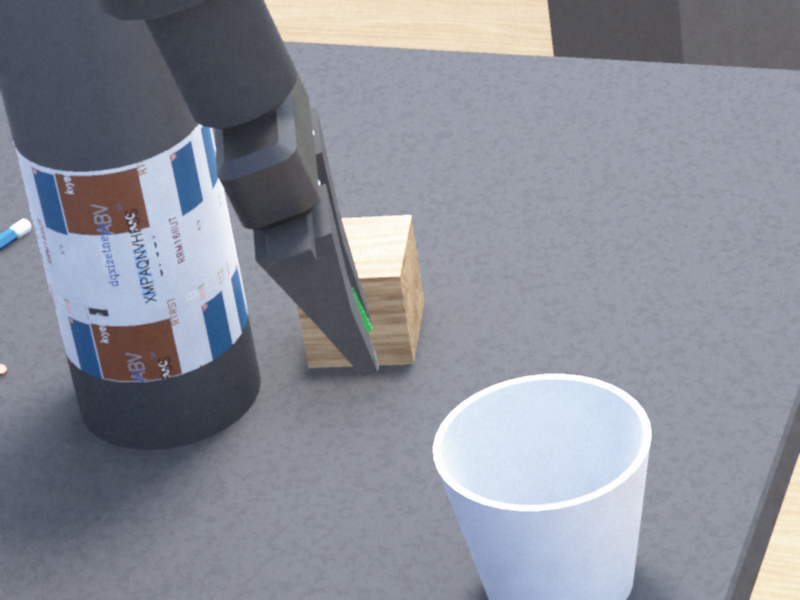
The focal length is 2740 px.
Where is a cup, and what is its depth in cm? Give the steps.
Position in the image: (546, 465)
Edge pixels: (444, 487), (644, 487)
Apparent size = 644 - 444 = 200 px
Actual size ≈ 8.1 cm
Distance from the camera = focal length · actual size / apparent size = 2740 · 8.1 / 200 = 111.0 cm
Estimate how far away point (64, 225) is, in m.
1.217
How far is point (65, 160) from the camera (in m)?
1.193
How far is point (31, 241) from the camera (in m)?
1.445
